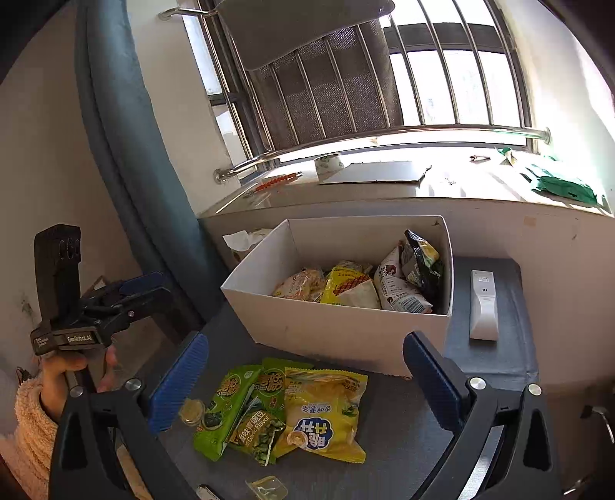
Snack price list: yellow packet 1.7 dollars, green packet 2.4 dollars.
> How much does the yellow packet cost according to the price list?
1.7 dollars
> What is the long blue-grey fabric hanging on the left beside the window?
a curtain
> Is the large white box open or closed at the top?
The large white box is open at the top.
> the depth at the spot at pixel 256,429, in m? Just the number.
0.201
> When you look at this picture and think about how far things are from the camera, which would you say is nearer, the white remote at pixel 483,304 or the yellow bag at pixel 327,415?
yellow bag
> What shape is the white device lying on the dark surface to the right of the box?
It is a long, narrow rectangle.
